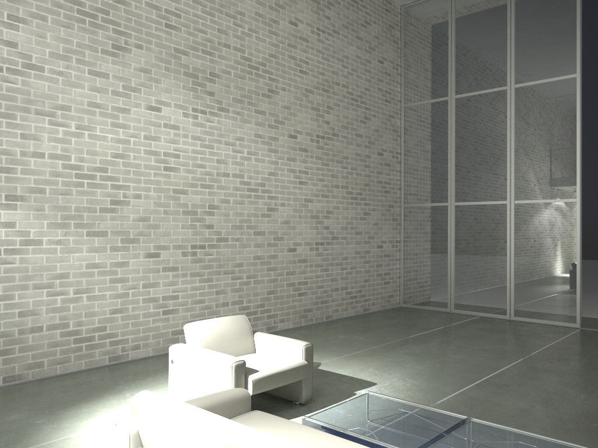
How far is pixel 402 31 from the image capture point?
33.8 ft

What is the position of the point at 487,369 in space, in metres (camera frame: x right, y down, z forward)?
(2.07, 1.60, 5.67)

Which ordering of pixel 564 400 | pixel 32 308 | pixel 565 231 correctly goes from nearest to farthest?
pixel 564 400, pixel 32 308, pixel 565 231

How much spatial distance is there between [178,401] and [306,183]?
19.8 ft

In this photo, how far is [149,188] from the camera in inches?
242

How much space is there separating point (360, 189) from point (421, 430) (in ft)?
20.8

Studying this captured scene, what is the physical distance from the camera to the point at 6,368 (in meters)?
4.98

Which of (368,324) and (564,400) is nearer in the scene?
(564,400)

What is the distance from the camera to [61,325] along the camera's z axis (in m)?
5.36

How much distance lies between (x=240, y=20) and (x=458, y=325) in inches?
224

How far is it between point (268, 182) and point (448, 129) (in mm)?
3977

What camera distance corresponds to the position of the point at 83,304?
5533mm

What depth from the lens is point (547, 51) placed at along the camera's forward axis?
27.8 ft

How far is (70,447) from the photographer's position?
3.59m

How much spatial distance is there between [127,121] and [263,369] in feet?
11.2

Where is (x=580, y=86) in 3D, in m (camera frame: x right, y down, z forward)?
(4.42, -2.17, 8.14)

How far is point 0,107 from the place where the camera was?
4944mm

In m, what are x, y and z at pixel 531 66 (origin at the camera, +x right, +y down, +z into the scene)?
(3.88, -2.64, 8.65)

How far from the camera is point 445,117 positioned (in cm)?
967

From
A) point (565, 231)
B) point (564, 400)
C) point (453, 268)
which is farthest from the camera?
point (453, 268)

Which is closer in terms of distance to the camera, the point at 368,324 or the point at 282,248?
the point at 282,248

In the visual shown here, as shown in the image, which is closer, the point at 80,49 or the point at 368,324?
the point at 80,49

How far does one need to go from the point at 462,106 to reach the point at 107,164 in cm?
648
